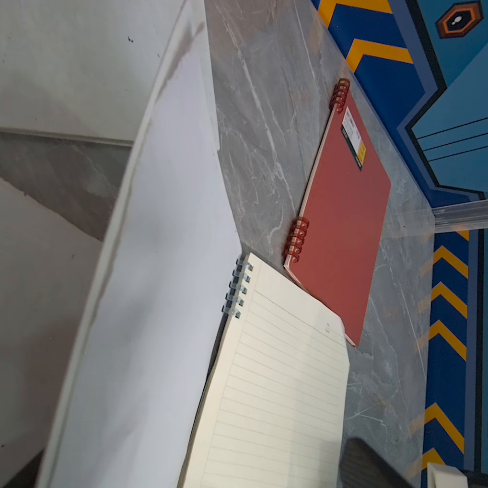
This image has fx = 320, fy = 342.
Input: Is the red notebook positioned less than 200mm from the arm's fingertips? True or false?
Output: False
Input: How far must I push the gripper forward so the fingertips line up with the label?
Output: 386mm
Input: To get my fingers lined up with the label, which way and how far do I move sideways?
Output: Right 180mm
Input: up/down in my cam frame to face the label
Output: Up
